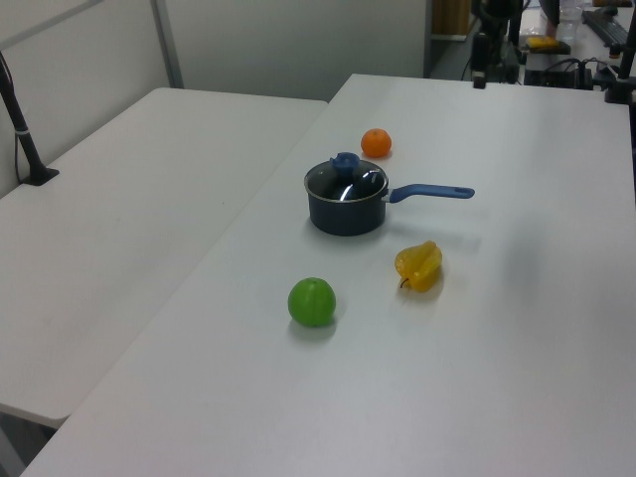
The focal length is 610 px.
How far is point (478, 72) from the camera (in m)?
1.007
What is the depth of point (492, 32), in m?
0.973
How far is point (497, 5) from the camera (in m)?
0.945
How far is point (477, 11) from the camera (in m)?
0.967
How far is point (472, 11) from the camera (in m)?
0.978
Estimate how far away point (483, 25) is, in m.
0.972
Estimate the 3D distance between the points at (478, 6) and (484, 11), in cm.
1.3
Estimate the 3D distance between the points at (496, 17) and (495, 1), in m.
0.025
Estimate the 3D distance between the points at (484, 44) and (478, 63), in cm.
3.7
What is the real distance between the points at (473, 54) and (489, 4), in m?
0.077
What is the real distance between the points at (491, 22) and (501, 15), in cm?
1.8
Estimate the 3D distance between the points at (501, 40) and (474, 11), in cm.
10.5
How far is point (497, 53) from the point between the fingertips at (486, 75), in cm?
4.9
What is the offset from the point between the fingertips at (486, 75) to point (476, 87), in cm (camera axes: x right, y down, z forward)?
-2.5, 3.0, -3.0
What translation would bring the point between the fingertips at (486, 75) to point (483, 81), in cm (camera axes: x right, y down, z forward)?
-1.7, 2.4, -4.5
